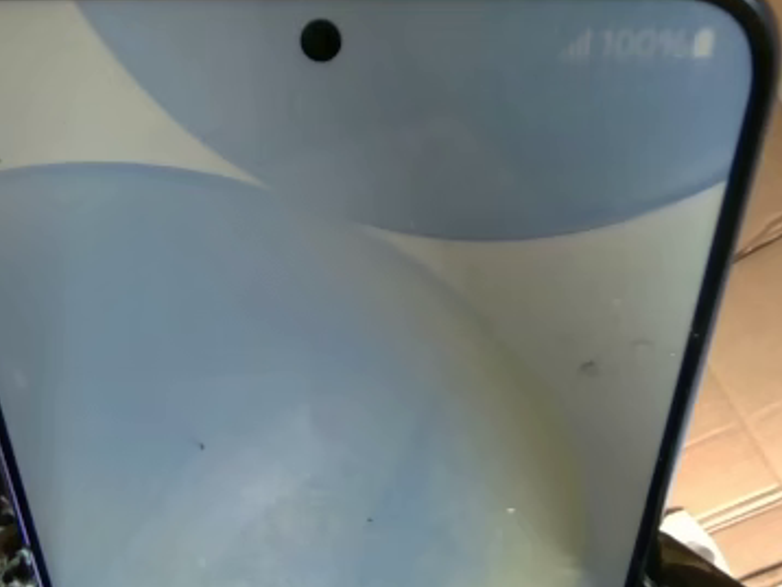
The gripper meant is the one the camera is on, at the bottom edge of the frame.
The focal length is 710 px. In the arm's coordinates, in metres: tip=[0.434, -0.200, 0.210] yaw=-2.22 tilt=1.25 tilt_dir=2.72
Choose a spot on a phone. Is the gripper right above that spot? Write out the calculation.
Phone: at (333, 199)
Going straight down, the gripper lands at: (339, 559)
Offset right in the picture ≈ 0.024 m
Offset up in the picture ≈ 0.030 m
Picture right, in the arm's axes = (cos(yaw), sin(yaw)) = (cos(-2.22), sin(-2.22)) = (-0.605, -0.797)
Picture up, in the arm's axes = (-sin(yaw), cos(yaw)) = (0.797, -0.605)
Move = offset right × picture right + offset up × picture up = 0.024 × (-0.605, -0.797) + 0.030 × (0.797, -0.605) = (0.009, -0.037) m
New position = tip + move = (0.434, -0.200) + (0.009, -0.037) = (0.443, -0.237) m
Length of the move = √(0.009² + (-0.037)²) = 0.038 m
Lined up (within 0.02 m)? 0.038 ≥ 0.02, so no
